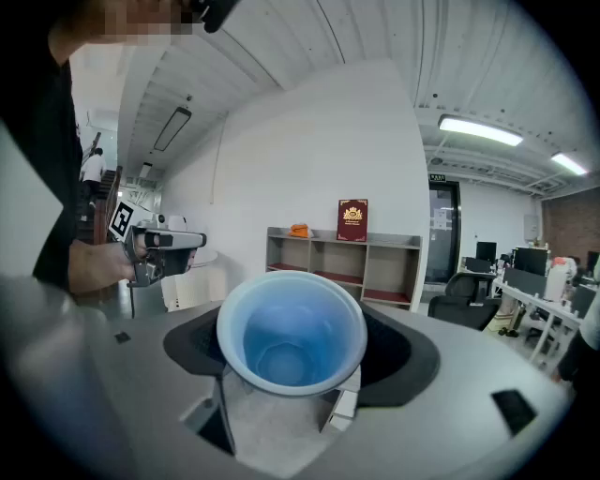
The vector from the cup at (292, 330) to the red book at (352, 220) has a length of 28 inches.
Of the red book at (352, 220) and the cup at (292, 330), the more remote from the camera is the red book.
The span of the red book at (352, 220) from edge to edge is 6 inches.
The estimated depth of the shelf at (342, 258) from the camera is 33 inches.
